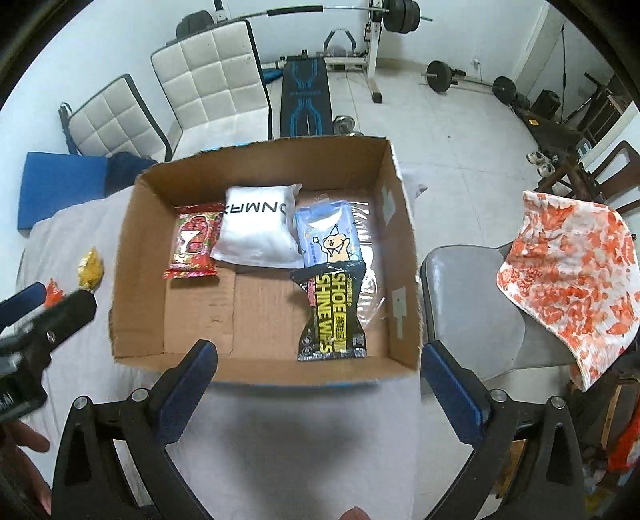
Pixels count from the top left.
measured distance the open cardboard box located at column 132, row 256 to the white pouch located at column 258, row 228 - 17.9 centimetres.
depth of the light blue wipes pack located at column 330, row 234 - 30.2 centimetres.
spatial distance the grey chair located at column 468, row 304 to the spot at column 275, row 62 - 204.1 centimetres.
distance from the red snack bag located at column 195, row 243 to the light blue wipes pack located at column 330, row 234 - 18.4 centimetres.
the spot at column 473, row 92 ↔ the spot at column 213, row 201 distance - 248.2 centimetres.
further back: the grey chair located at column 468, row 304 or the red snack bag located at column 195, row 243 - The grey chair.
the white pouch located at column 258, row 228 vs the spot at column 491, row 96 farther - The spot at column 491, row 96.
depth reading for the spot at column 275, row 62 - 137.6 centimetres.
